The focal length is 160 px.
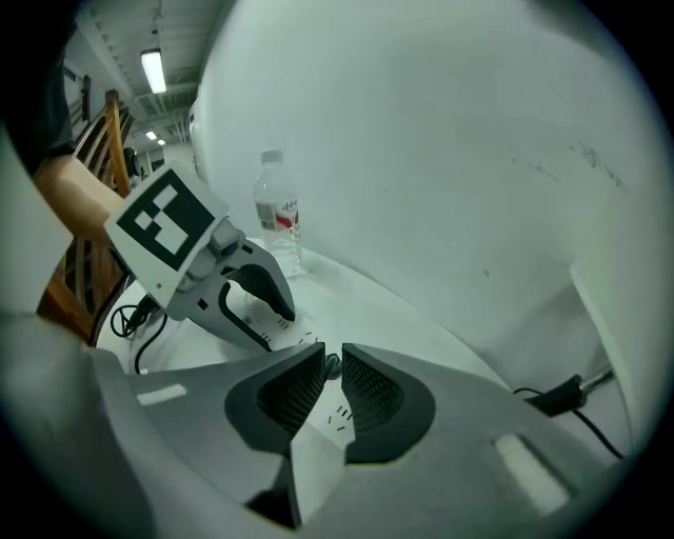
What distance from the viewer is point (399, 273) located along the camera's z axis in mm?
269

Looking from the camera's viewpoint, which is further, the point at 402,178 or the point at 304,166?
the point at 304,166

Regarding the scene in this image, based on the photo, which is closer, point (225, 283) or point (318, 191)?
point (225, 283)

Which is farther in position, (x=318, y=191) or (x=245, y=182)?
(x=245, y=182)

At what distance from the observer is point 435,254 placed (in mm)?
209

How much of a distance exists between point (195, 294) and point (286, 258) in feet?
0.61

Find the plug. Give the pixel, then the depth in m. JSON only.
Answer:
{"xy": [333, 366], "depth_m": 0.162}

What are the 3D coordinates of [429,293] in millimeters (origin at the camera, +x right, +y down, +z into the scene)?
(153, 43, 239)

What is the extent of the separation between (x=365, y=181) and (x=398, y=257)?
13.8 cm

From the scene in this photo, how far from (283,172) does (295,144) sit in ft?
0.61

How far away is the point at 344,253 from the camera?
0.35 meters

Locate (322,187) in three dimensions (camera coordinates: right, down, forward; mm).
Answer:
(-29, -170, 319)

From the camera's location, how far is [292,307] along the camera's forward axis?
193 millimetres

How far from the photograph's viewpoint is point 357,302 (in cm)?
27.5

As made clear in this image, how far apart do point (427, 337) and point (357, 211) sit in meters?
0.25

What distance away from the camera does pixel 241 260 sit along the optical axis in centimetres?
14.8

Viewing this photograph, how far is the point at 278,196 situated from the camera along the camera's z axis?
0.706ft

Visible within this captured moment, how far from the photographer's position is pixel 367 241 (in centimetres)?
29.5
